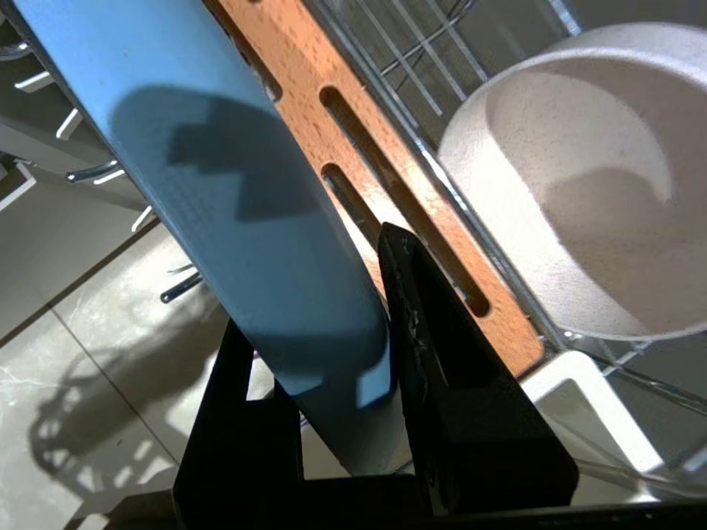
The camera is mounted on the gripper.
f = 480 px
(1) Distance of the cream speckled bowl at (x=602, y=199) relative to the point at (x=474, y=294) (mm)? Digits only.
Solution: 65
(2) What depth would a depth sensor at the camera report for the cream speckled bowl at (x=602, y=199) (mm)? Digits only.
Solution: 199
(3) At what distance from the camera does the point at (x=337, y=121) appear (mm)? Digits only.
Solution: 178
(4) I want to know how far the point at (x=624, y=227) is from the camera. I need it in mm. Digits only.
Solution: 197
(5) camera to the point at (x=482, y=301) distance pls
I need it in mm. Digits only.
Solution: 189
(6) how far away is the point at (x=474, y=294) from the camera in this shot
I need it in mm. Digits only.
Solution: 190
